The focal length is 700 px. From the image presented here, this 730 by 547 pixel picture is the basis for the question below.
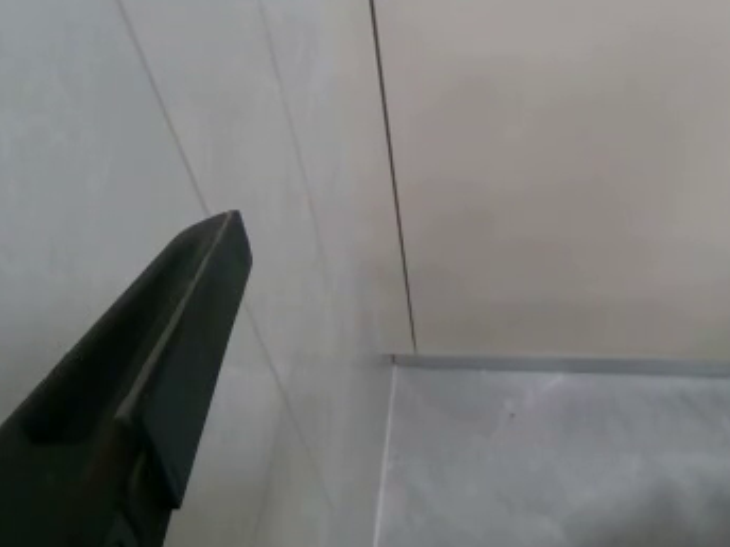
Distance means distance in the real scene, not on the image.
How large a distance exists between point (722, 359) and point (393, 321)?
333mm

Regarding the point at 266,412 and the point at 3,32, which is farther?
the point at 266,412

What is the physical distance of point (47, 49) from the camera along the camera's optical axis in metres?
0.162

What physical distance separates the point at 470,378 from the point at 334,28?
0.480 metres

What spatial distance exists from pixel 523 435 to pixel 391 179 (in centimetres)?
37.2

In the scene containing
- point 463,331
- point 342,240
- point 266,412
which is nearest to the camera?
point 266,412

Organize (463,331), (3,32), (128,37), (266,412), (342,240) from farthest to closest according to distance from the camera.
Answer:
1. (463,331)
2. (342,240)
3. (266,412)
4. (128,37)
5. (3,32)

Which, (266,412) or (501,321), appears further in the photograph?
(501,321)

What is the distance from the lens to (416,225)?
20.94 inches

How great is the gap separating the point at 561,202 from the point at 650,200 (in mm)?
67

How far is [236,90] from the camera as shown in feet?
0.899

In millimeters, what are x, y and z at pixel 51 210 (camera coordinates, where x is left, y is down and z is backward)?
(71, -15, -170)

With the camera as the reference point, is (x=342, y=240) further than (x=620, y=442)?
No

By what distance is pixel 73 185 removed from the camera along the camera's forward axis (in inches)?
6.97

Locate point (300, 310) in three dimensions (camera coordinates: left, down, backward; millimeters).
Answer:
(34, 20, -388)

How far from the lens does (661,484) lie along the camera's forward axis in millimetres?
684

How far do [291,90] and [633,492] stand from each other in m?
0.554

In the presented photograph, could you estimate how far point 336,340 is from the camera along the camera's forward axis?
481 mm

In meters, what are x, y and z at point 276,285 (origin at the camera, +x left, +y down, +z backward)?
(0.041, 0.005, -0.346)

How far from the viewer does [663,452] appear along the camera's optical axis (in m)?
0.705

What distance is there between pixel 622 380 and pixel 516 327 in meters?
0.213

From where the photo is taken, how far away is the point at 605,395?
752mm

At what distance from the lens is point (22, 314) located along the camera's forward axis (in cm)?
16.0
